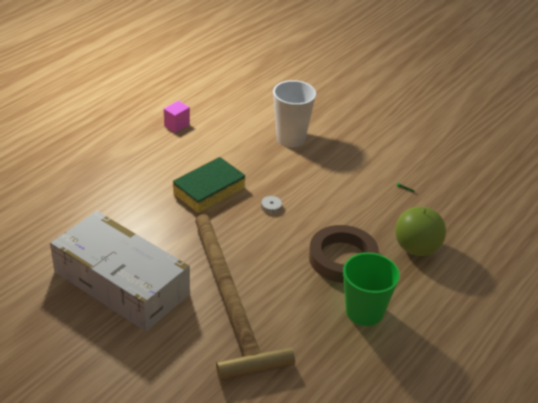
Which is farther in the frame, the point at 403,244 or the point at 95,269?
the point at 403,244

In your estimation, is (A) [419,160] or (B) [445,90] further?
(B) [445,90]

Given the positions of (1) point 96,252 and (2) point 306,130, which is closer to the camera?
(1) point 96,252

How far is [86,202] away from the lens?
5.129ft

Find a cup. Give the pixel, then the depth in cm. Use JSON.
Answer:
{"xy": [292, 114], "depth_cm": 165.2}

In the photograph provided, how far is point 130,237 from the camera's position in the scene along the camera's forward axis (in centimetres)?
141.1

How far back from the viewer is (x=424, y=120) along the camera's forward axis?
1.80 meters

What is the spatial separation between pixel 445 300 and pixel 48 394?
0.62 m

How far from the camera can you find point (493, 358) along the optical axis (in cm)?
134.0

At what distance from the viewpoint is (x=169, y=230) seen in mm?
1520

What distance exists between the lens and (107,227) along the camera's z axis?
1.42 m

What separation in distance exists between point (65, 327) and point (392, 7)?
118.9 cm

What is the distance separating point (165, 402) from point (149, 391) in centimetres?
3.0

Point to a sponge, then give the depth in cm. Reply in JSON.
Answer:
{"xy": [208, 184], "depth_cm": 157.1}

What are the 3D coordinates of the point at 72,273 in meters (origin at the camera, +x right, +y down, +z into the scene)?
(-0.302, 0.110, 1.397)

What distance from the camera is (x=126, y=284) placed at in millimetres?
1333

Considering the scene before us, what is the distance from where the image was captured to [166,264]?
136.9 centimetres

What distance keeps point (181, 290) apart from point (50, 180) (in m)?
0.38

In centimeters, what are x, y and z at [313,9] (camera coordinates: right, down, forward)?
(10.3, -44.9, 212.4)
